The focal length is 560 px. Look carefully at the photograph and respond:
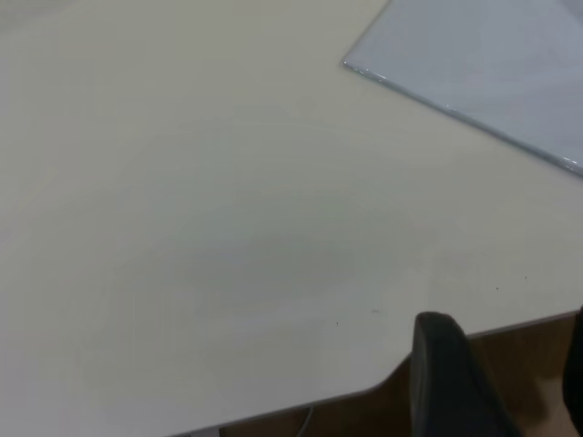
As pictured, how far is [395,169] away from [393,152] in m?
0.020

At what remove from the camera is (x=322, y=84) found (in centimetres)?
58.7

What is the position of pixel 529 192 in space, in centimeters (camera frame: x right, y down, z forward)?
(21.3, -3.0, 51.7)

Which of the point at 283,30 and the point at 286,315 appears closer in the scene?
the point at 286,315

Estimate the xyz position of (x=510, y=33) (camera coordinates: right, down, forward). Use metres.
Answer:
(0.224, -0.203, 0.595)

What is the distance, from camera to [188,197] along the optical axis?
1.768 feet

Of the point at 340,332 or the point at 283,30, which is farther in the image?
the point at 283,30

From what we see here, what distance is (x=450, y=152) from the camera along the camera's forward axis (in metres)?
0.541

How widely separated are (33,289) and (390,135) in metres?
0.365

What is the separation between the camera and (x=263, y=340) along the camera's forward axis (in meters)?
0.474

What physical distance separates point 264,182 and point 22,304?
0.244 m

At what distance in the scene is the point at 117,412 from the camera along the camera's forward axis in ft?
1.500

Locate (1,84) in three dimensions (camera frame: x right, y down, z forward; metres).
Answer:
(-0.324, -0.154, 0.616)

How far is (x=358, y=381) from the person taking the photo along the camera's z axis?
1.495 ft

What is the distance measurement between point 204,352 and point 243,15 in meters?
0.382

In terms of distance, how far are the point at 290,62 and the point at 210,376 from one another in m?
0.337

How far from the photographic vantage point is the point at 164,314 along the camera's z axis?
49.0cm

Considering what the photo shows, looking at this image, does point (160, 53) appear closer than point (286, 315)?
No

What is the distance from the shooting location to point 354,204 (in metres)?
0.524

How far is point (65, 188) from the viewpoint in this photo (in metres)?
0.552
